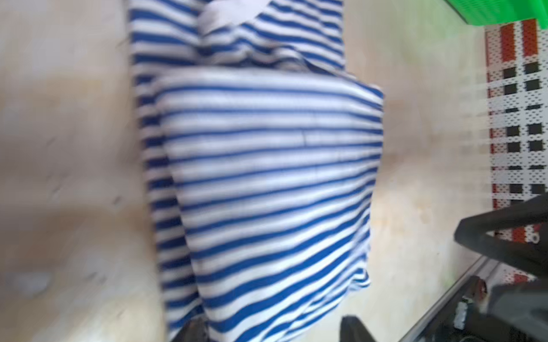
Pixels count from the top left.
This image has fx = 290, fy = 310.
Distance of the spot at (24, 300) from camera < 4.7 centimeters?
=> no
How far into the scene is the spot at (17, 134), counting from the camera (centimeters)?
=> 10.9
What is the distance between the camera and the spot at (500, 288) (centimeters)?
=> 14.2
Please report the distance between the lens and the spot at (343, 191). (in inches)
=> 7.1
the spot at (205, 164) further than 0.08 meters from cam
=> yes
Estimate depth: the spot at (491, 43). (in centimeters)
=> 60.3
